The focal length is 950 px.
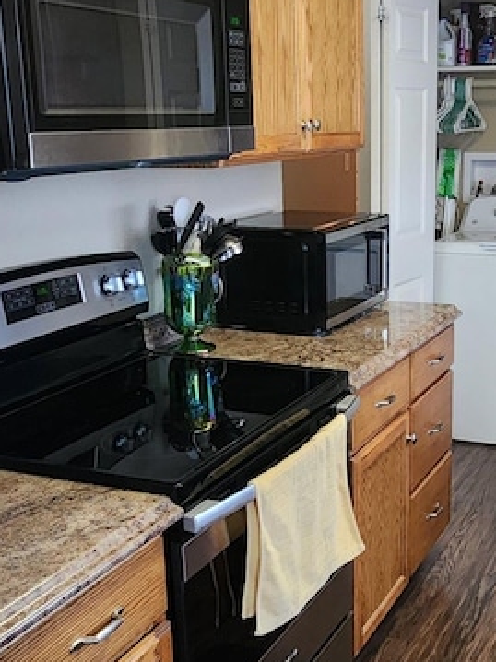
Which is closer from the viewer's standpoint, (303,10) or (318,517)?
(318,517)

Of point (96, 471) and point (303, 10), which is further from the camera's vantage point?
point (303, 10)

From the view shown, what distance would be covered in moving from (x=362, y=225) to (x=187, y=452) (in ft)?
4.13

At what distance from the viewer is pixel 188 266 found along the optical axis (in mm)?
2326

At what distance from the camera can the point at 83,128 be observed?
5.45 ft

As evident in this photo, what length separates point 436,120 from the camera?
3798 millimetres

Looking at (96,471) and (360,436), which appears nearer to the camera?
(96,471)

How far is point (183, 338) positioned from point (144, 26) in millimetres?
858

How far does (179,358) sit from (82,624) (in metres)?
1.02

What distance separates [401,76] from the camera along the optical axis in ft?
11.0

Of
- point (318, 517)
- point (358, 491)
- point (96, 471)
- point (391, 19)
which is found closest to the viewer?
point (96, 471)

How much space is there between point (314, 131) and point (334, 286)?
1.41 ft

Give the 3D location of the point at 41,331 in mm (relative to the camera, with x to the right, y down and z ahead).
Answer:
(-430, 3, 2042)

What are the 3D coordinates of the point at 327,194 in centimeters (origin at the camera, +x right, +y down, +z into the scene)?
(27, -46, 322)

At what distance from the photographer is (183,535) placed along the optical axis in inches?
58.5

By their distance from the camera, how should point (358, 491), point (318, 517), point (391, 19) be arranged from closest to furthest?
point (318, 517), point (358, 491), point (391, 19)

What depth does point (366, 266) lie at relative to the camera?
2.76 metres

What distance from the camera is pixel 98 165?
1.70 m

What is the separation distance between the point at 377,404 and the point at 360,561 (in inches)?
15.2

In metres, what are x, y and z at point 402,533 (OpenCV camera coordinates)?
(0.43, 0.57, 2.59)

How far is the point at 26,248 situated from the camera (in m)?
2.11

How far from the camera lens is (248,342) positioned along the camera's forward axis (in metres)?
2.45

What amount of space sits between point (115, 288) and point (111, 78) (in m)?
0.63
